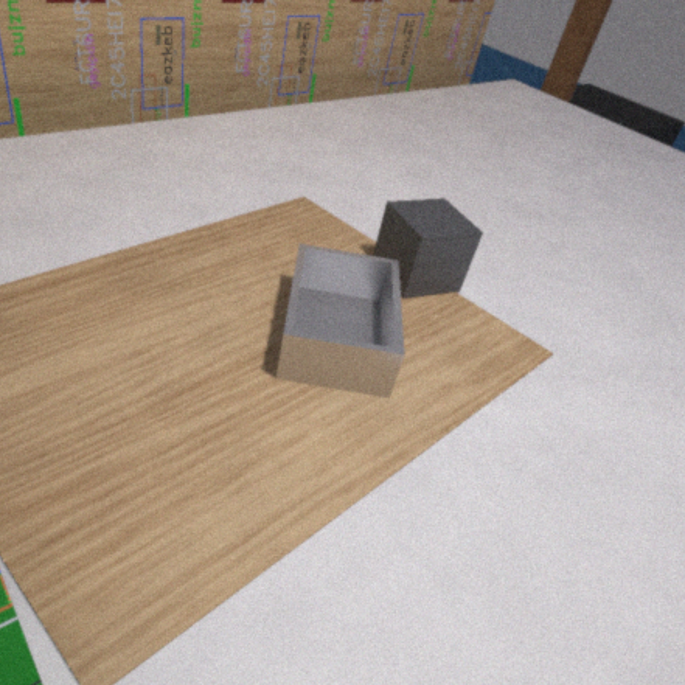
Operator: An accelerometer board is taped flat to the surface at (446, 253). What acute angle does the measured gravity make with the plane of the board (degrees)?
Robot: 0°
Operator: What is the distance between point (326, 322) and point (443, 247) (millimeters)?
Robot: 114 mm
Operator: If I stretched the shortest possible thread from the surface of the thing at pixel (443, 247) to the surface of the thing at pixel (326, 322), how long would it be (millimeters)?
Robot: 16 mm
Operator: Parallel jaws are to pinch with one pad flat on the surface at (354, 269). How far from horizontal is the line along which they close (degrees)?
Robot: 0°
